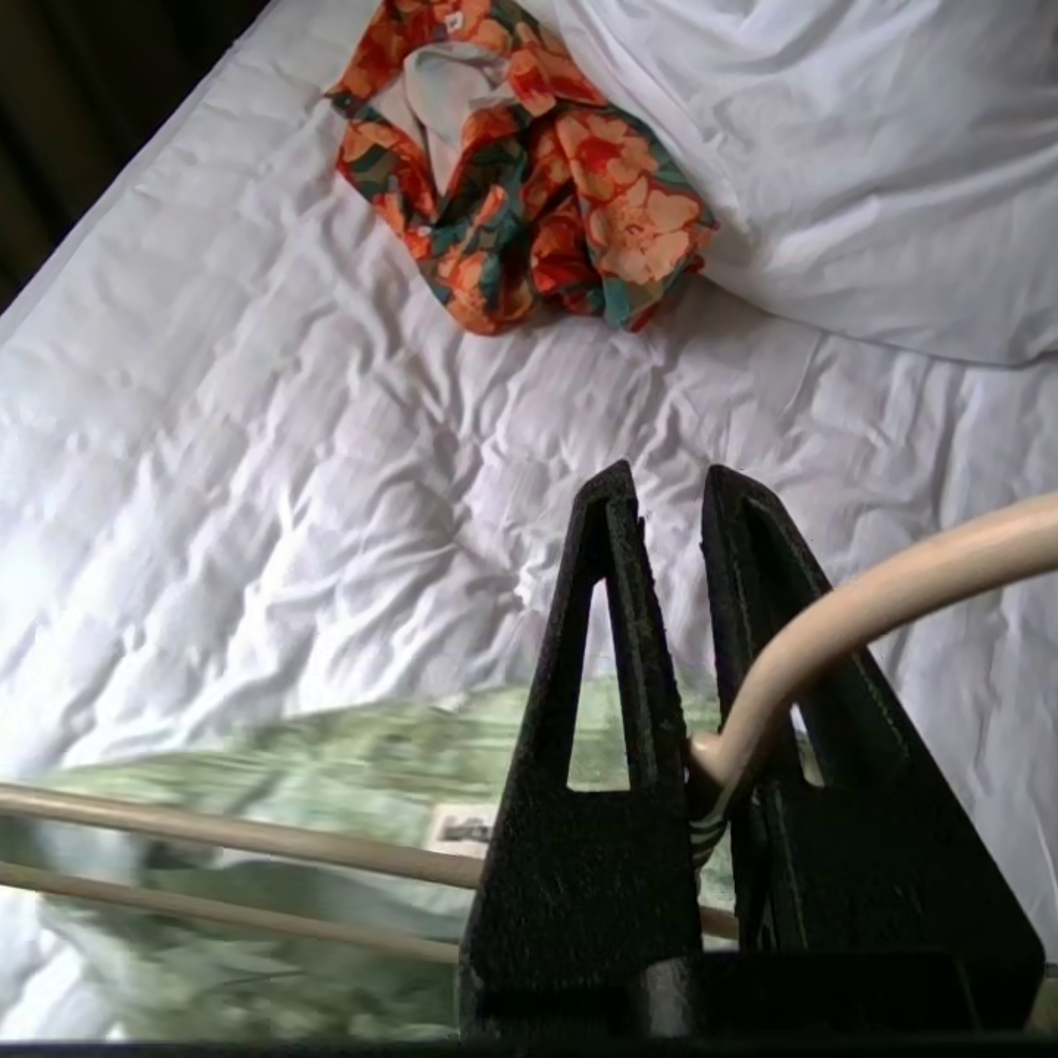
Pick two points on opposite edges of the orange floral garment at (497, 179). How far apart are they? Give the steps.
Actual span ≈ 22.2 cm
Edges: (416, 262), (590, 85)
Span in pixels = √((590 - 416)² + (262 - 85)²) = 248 px
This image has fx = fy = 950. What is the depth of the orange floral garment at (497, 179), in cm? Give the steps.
Depth = focal length × actual span / span in pixels = 950 × 22.2 / 248 = 85.0 cm
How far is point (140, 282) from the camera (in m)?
0.85
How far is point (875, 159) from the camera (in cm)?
75.2
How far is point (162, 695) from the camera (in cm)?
68.1
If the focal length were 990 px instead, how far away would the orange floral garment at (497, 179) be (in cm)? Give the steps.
Depth = focal length × actual span / span in pixels = 990 × 22.2 / 248 = 88.6 cm
